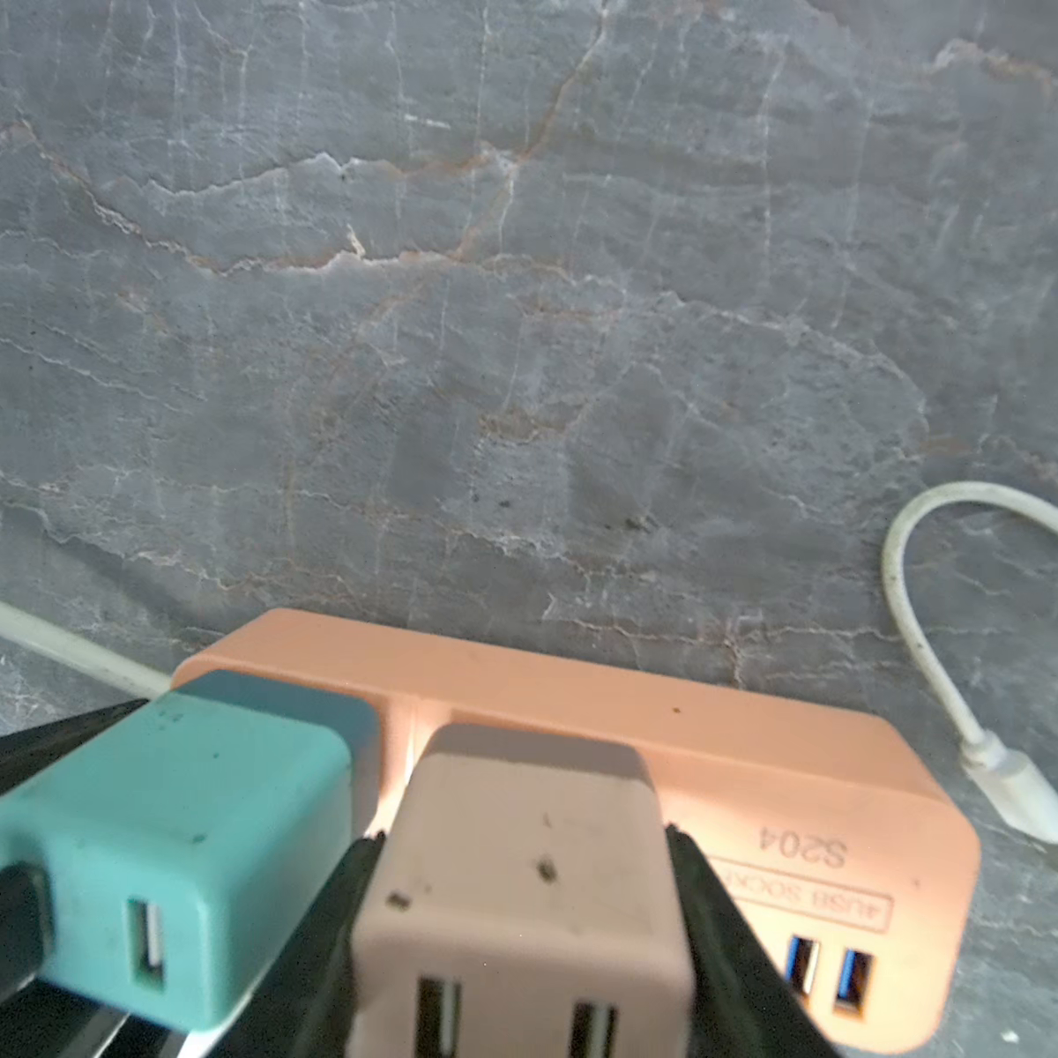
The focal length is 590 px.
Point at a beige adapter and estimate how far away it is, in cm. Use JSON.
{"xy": [521, 942], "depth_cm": 6.3}
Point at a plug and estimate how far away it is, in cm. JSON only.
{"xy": [1003, 773], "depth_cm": 11.7}
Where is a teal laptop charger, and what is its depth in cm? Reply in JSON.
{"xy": [186, 828], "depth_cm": 8.2}
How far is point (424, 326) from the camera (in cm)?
14.3
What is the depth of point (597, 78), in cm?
12.9
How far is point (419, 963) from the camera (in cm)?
6.3
